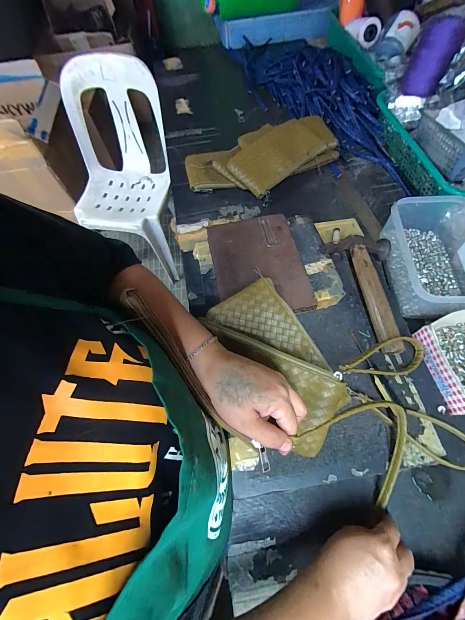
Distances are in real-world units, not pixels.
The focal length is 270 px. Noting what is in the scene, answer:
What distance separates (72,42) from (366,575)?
9.257 feet

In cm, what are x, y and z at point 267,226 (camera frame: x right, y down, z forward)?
(5.7, -13.8, 44.7)

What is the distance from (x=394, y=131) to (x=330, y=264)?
433mm

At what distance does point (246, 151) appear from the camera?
0.570 meters

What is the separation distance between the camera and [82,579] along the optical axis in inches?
5.74

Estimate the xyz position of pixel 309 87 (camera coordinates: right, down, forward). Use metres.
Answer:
(0.183, -0.529, 0.641)

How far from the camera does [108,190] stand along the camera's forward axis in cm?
124.2

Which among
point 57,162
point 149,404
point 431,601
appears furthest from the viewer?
point 57,162

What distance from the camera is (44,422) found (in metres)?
0.156

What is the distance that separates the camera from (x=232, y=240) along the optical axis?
440 millimetres

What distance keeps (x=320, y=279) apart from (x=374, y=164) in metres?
0.376

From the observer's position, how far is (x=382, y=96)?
612 millimetres

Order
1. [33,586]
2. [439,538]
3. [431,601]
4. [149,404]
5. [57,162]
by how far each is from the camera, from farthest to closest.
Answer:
[57,162] → [439,538] → [431,601] → [149,404] → [33,586]

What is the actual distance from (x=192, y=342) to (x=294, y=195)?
44.3 centimetres

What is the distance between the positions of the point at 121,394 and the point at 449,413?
42.2 cm

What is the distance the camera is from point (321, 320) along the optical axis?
1.430 ft

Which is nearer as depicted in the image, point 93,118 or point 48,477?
point 48,477

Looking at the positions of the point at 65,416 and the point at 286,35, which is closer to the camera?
the point at 65,416

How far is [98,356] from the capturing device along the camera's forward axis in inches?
7.10

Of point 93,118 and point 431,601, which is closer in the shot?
point 431,601

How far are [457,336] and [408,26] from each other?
2.269ft

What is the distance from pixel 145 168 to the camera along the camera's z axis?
131.7cm

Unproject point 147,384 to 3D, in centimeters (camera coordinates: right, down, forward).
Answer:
(-6.0, 5.2, 19.3)
